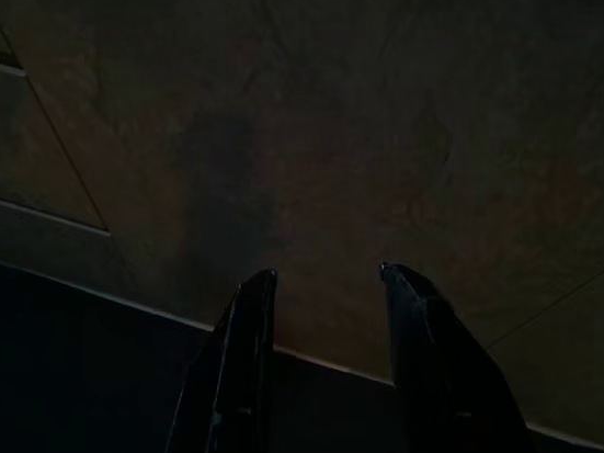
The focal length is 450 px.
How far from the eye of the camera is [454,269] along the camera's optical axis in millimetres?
400

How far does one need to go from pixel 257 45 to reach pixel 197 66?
50 millimetres

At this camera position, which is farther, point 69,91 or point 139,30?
point 69,91

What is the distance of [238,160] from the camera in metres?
0.358

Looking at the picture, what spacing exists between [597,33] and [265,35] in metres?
0.175

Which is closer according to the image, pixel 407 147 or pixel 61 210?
pixel 407 147

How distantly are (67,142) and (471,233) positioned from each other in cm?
37.2

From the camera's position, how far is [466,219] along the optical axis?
34.3 cm

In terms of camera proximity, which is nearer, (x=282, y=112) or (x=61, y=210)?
(x=282, y=112)

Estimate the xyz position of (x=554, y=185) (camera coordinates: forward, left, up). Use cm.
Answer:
(29.6, -16.9, 2.8)

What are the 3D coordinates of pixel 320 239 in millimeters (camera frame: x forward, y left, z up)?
(421, -18, -12)

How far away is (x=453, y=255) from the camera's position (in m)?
0.383

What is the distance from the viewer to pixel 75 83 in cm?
34.5

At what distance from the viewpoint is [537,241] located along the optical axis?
0.343 m

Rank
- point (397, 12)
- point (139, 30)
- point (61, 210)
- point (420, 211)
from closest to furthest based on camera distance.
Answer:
1. point (397, 12)
2. point (139, 30)
3. point (420, 211)
4. point (61, 210)

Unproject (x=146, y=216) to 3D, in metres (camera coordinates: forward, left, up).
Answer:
(0.486, 0.172, 0.012)

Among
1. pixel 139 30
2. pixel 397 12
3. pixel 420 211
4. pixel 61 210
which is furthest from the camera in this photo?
pixel 61 210

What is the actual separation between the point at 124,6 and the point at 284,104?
0.385 feet

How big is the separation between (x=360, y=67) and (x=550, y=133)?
4.79 inches

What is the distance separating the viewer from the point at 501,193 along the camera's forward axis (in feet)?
1.022

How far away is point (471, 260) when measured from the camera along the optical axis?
0.383 m

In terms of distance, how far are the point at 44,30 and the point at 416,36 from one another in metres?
0.260

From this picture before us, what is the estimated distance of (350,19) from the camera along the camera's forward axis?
237 millimetres
